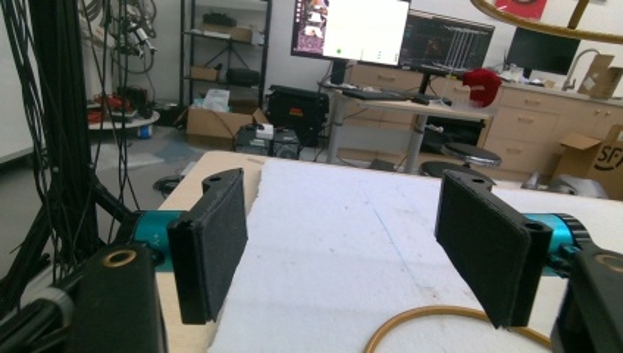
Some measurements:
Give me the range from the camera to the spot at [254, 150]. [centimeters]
154.5 centimeters
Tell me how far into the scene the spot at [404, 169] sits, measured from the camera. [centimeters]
223.0 centimeters
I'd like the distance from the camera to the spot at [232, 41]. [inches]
118.7 inches
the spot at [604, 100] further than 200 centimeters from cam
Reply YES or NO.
YES
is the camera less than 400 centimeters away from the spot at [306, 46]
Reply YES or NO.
YES
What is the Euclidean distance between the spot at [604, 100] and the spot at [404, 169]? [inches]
79.6 inches
